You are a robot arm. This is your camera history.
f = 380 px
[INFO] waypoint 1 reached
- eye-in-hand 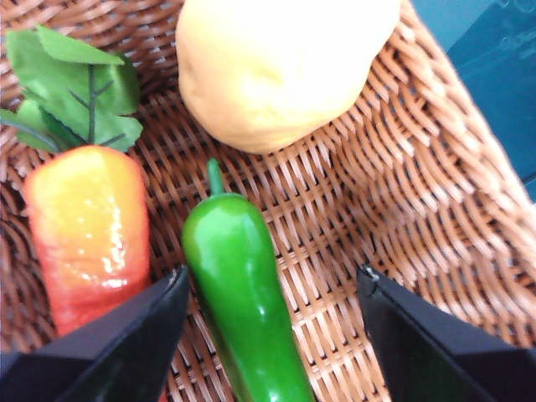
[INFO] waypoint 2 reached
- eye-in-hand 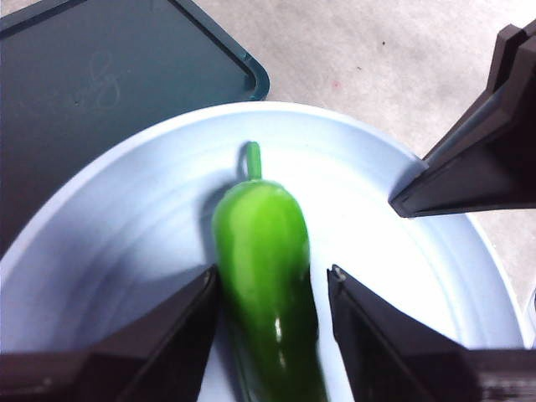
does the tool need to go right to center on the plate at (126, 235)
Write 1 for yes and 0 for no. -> 0
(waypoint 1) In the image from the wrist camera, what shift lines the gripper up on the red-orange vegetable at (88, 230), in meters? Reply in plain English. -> 0.060 m left and 0.020 m up, then it's aligned.
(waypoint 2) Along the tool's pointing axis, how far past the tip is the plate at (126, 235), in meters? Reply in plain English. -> I'd say 0.008 m.
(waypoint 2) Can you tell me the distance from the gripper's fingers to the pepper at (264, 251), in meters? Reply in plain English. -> The gap is 0.019 m.
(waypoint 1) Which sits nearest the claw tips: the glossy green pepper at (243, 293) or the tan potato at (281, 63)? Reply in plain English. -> Nearer: the glossy green pepper
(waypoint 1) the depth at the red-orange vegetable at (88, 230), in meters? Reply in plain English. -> 0.123 m or so.
